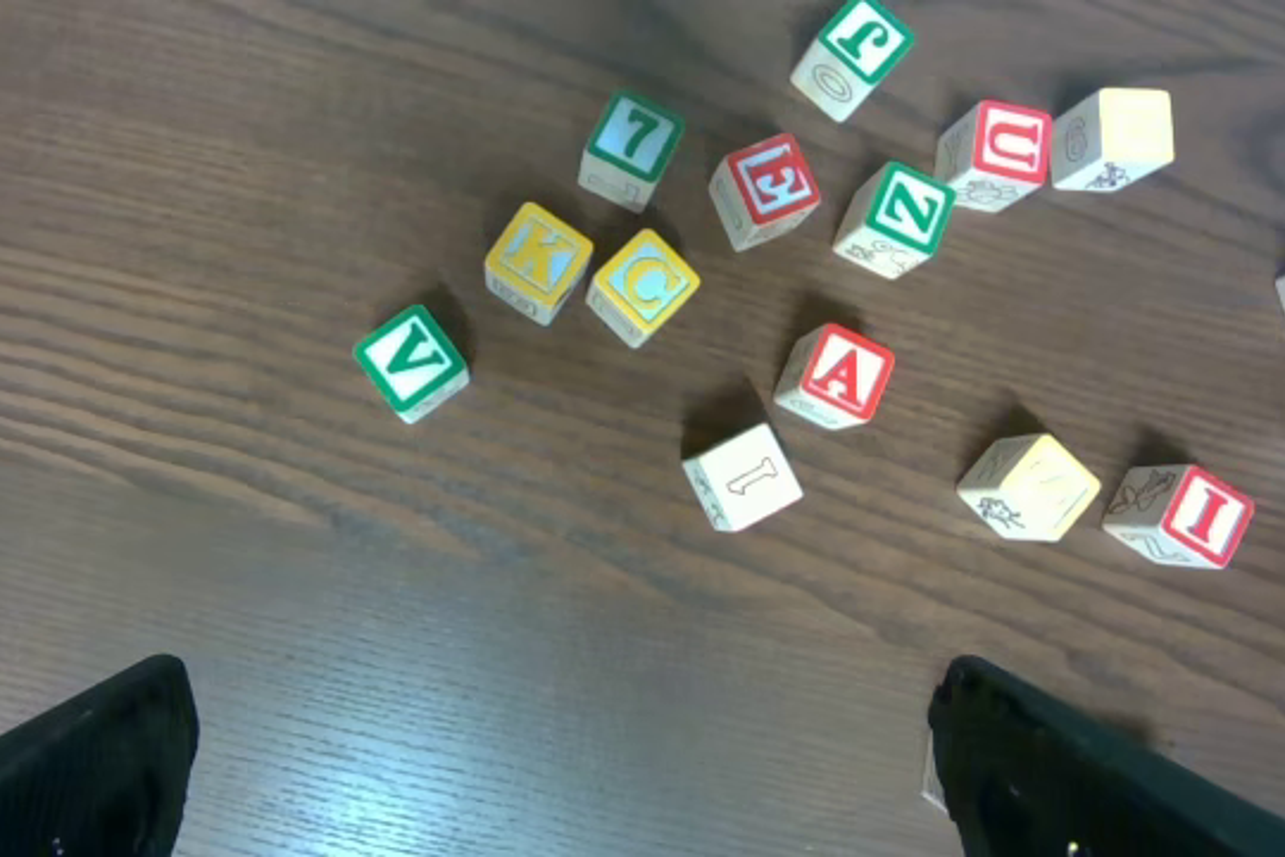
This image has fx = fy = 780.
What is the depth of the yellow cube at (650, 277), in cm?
28.9
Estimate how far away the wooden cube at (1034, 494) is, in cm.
27.9
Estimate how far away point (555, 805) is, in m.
0.29
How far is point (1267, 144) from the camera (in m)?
0.34
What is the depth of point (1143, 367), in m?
0.33
